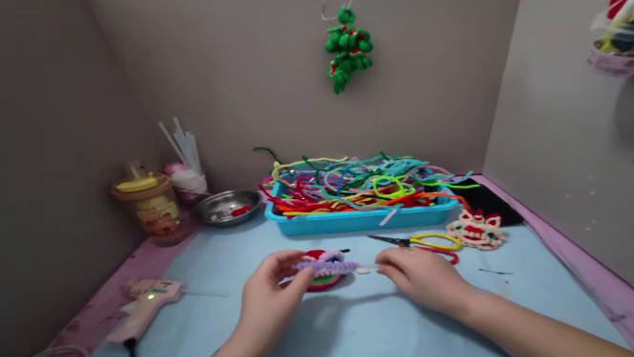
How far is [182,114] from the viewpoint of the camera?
674 mm

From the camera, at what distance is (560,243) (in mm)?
492

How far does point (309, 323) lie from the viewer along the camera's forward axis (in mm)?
402

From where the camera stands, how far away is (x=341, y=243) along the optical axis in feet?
1.823

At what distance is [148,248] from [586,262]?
2.493 feet

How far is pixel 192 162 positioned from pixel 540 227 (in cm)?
74.2

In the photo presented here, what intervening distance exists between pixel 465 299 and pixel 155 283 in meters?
0.439

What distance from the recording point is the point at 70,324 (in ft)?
1.478

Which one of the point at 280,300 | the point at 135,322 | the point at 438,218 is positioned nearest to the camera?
the point at 280,300

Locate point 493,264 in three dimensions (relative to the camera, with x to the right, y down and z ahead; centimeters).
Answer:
(28.1, 18.1, 46.1)

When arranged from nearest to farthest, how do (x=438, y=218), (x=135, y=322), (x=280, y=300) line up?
1. (x=280, y=300)
2. (x=135, y=322)
3. (x=438, y=218)

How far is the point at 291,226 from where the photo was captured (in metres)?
0.596

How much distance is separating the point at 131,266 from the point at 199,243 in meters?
0.113

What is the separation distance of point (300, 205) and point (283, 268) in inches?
8.80

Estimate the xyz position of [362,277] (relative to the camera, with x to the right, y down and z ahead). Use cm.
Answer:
(7.3, 20.5, 47.3)

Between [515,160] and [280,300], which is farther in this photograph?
[515,160]

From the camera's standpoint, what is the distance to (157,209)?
1.850 ft

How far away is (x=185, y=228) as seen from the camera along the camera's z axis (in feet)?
2.075

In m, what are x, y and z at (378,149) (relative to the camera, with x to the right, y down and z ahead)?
(0.158, -0.097, 0.745)

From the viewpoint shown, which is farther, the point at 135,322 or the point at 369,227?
the point at 369,227

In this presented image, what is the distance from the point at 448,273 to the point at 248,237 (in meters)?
0.392

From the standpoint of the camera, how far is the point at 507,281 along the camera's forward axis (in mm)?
429
